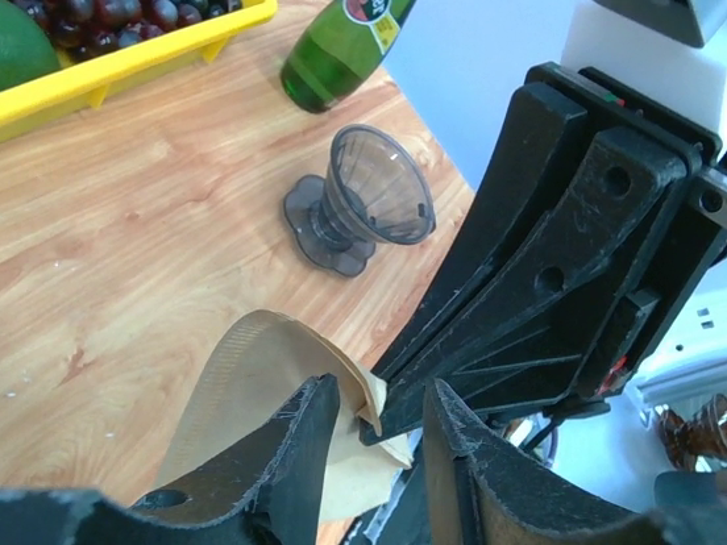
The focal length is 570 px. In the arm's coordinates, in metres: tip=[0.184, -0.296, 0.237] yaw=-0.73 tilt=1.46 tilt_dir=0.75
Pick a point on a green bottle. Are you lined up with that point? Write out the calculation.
Green bottle: at (339, 51)
Going straight down, the gripper lands at: (104, 524)
Error right in the picture ≈ 0.076 m
Error up in the picture ≈ 0.392 m
Picture right, in the arm's axes = (cos(yaw), sin(yaw)) = (cos(-0.73), sin(-0.73)) = (0.745, -0.667)
Picture up, in the arm's axes = (-sin(yaw), cos(yaw)) = (0.667, 0.745)
Move = error right × picture right + error up × picture up = 0.076 × (0.745, -0.667) + 0.392 × (0.667, 0.745) = (0.318, 0.241) m
Target = tip + move = (0.184, -0.296) + (0.318, 0.241) = (0.502, -0.055) m
Length of the move = √(0.318² + 0.241²) = 0.399 m
Lined up (within 0.02 m)? 0.399 ≥ 0.02, so no
